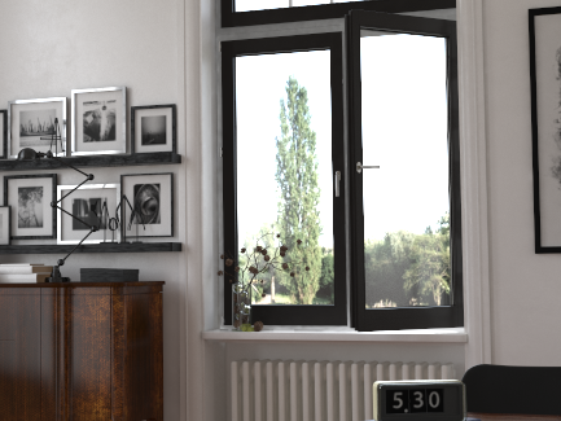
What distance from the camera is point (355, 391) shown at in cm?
659

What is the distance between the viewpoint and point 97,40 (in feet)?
23.2

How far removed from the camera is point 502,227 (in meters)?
6.26

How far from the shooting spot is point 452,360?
6.70m

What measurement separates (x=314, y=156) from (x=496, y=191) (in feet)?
3.85

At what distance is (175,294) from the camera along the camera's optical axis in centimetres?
684

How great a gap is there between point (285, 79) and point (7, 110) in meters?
1.79

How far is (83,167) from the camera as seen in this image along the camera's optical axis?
7005 millimetres

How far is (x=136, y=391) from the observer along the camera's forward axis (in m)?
6.40

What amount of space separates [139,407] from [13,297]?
93cm

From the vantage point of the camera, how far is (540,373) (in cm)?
477

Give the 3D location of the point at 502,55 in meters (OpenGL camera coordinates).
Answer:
(1.21, 0.85, -6.29)

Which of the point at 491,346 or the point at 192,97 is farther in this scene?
the point at 192,97

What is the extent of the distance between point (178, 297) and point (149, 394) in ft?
2.01

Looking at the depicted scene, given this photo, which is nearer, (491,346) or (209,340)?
(491,346)

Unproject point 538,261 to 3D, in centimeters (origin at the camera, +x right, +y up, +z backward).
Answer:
(138, -27, -619)

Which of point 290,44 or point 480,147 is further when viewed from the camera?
point 290,44

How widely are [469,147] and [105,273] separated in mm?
2177

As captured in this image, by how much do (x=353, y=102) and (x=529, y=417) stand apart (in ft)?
8.44

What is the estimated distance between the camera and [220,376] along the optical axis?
278 inches

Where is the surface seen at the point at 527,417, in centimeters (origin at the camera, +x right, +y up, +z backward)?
(87, -73, -407)
